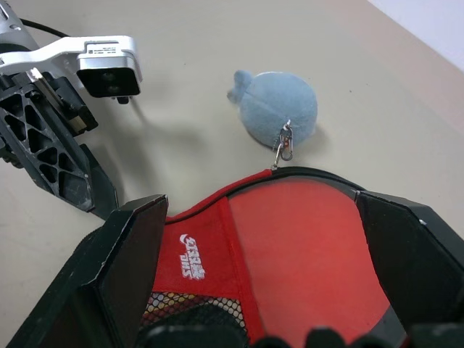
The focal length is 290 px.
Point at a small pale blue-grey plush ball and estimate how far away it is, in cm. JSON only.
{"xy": [279, 109], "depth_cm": 24.3}
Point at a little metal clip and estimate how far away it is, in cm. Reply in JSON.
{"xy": [283, 148], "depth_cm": 25.9}
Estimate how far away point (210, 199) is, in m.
0.236
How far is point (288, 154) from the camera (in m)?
0.271
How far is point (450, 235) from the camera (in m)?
0.066
